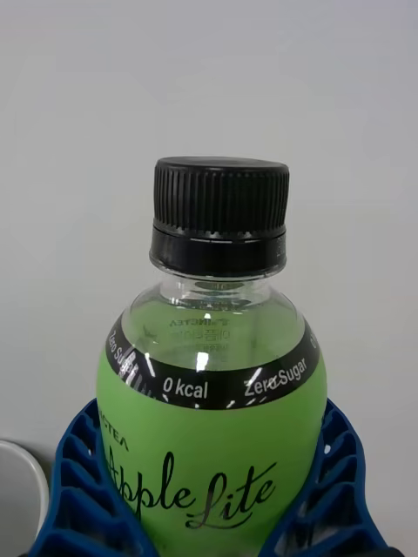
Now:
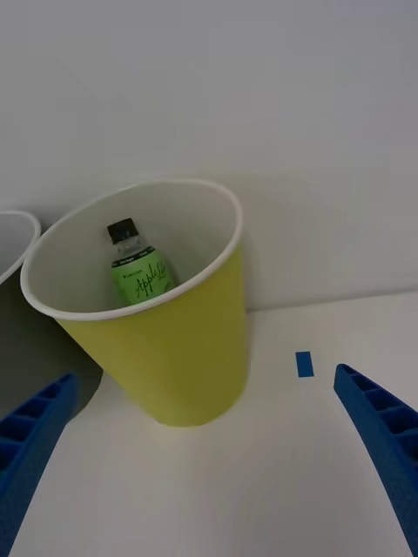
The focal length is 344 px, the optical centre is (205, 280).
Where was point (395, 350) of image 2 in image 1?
out of view
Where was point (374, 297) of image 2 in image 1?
out of view
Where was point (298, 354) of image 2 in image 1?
out of view
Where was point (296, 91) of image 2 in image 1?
out of view
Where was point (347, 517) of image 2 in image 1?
out of view
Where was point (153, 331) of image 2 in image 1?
out of view
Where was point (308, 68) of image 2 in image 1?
out of view
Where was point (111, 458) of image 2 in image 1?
out of view
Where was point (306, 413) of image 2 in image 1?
out of view
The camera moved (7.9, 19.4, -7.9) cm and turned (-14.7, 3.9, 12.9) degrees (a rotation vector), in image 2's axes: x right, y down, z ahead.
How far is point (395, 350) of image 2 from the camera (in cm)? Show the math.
Same point in image 1: out of view, so can't triangulate
Depth ≈ 42.1 cm
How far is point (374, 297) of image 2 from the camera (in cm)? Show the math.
Same point in image 1: out of view, so can't triangulate
Depth ≈ 48.9 cm
